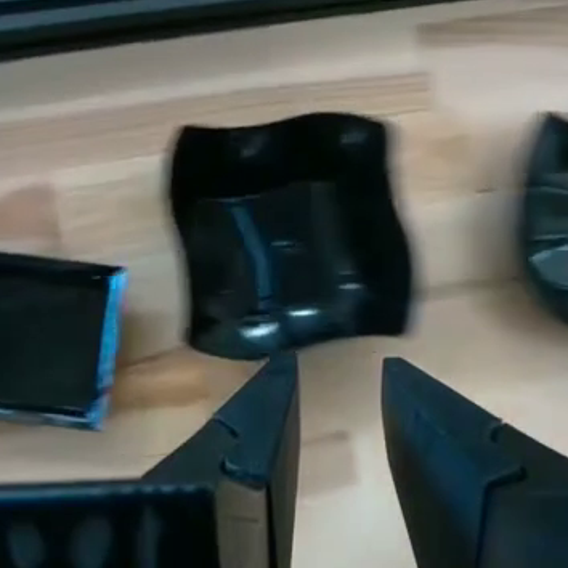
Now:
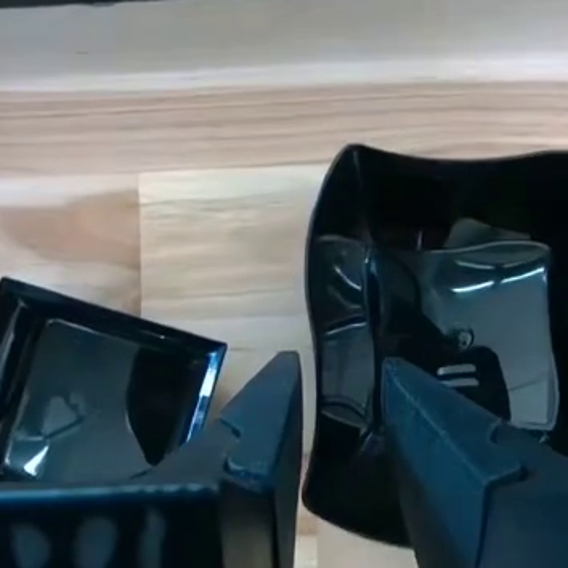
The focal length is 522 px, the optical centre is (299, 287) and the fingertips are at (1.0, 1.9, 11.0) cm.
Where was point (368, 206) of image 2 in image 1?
[206, 168]
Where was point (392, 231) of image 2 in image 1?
[227, 184]
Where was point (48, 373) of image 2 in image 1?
[0, 312]
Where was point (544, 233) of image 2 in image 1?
[322, 174]
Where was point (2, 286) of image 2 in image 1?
out of view
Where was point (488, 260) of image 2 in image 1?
[293, 197]
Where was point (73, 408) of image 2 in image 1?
[20, 336]
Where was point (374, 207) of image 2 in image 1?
[211, 168]
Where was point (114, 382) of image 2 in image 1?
[50, 312]
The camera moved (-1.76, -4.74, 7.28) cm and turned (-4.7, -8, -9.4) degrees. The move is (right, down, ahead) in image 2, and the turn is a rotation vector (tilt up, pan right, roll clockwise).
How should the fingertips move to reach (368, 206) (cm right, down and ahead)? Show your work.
In image 1: (206, 168)
Lens distortion: small
Corrected for the turn = (206, 168) rotated by (4.7, 8, 9.4) degrees = (303, 116)
Disparity in y = 116 − 206 = -90 px
Pixels from centre = 116 − 287 = -171 px
Depth = (focal length × move down − pixels from centre × move ahead) ÷ disparity = (522 × (-4.74) − (-171) × 7.28) ÷ (-90) = (-2474.28 − (-1244.88)) ÷ (-90) = -1229.4 ÷ (-90) = 13.7 cm
Right of the camera = (x − centre x) × depth ÷ focal length = (368 − 299) × 13.7 ÷ 522 = 1.8 cm
Down from the camera = (y − centre y) × depth ÷ focal length = (206 − 287) × 13.7 ÷ 522 = -2.1 cm
Offset = (right, down, depth) − fingertips = (1.8, -2.1, 13.7) − (1.0, 1.9, 11.0) = (0.8, -4.0, 2.7) cm
Would closing now pinch that exact spot? no
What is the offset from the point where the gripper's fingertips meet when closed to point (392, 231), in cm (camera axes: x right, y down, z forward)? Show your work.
In image 1: (227, 184)
Lens distortion: small
Corrected for the turn = (227, 184) rotated by (4.7, 8, 9.4) degrees = (321, 135)
Disparity in y = 135 − 231 = -96 px
Pixels from centre = 135 − 287 = -152 px
Depth = (focal length × move down − pixels from centre × move ahead) ÷ disparity = (522 × (-4.74) − (-152) × 7.28) ÷ (-96) = (-2474.28 − (-1106.56)) ÷ (-96) = -1367.72 ÷ (-96) = 14.2 cm
Right of the camera = (x − centre x) × depth ÷ focal length = (392 − 299) × 14.2 ÷ 522 = 2.5 cm
Down from the camera = (y − centre y) × depth ÷ focal length = (231 − 287) × 14.2 ÷ 522 = -1.5 cm
Offset = (right, down, depth) − fingertips = (2.5, -1.5, 14.2) − (1.0, 1.9, 11.0) = (1.5, -3.4, 3.2) cm
Would closing now pinch that exact spot? no
